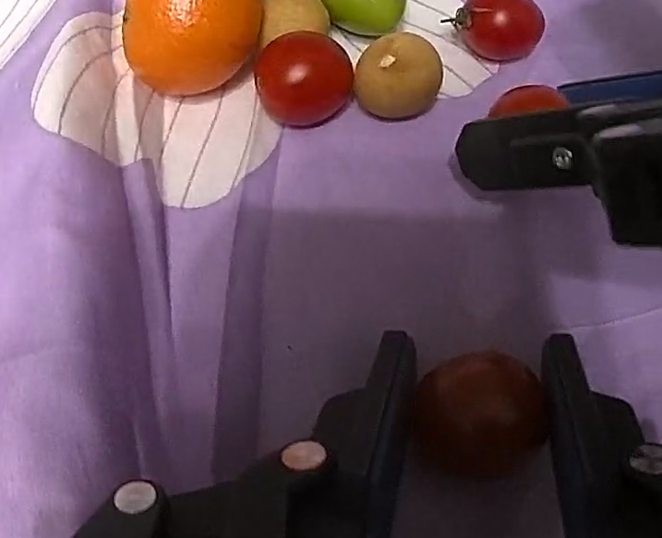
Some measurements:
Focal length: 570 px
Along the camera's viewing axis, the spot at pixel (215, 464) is 115 mm out.
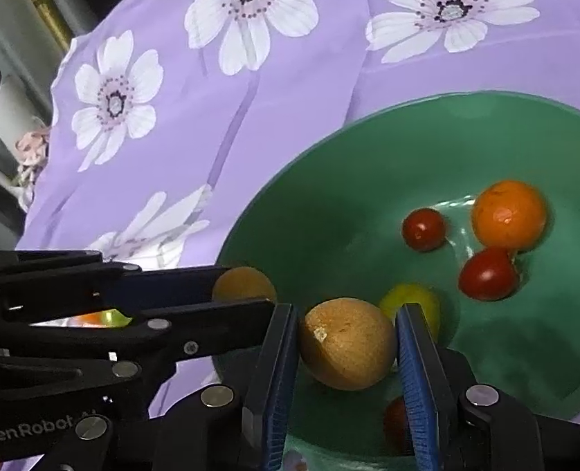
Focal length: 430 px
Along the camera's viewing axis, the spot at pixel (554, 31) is 350 mm out.
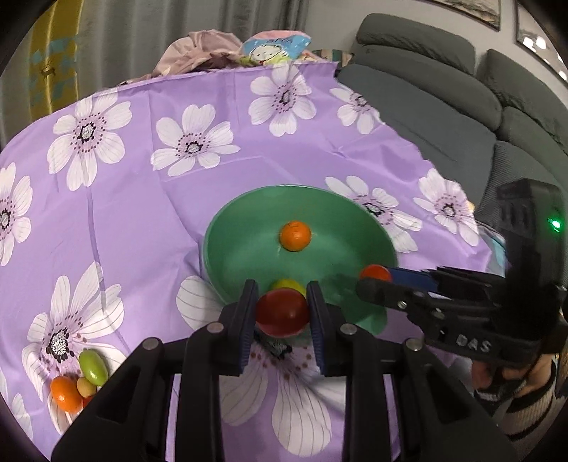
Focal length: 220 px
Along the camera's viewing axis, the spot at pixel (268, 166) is 482 mm out.
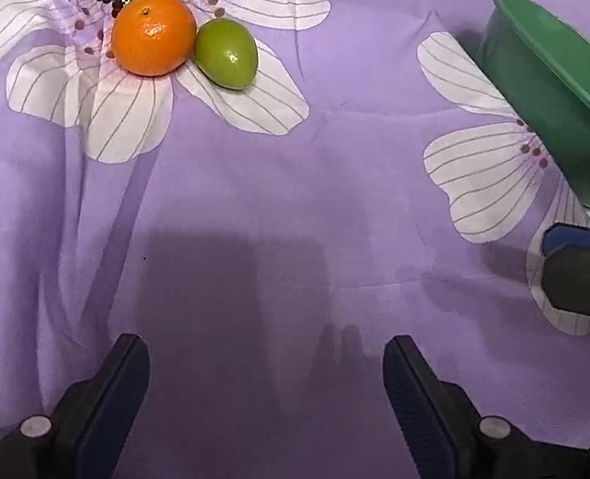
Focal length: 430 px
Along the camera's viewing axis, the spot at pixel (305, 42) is 249 mm out.
